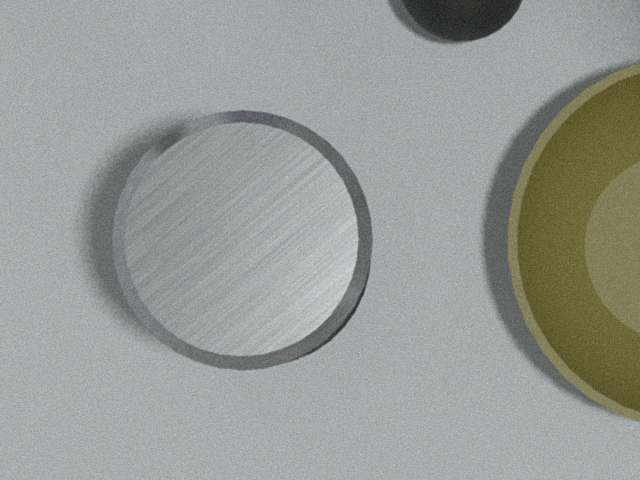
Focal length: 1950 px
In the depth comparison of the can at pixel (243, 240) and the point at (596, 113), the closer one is the can at pixel (243, 240).
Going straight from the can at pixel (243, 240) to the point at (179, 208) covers 0.020 m.
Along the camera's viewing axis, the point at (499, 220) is 0.660 m out.
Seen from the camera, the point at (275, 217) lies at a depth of 0.551 m.
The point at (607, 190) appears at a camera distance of 0.656 m.
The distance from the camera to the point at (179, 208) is 0.552 m.
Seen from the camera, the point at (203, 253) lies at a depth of 0.551 m.
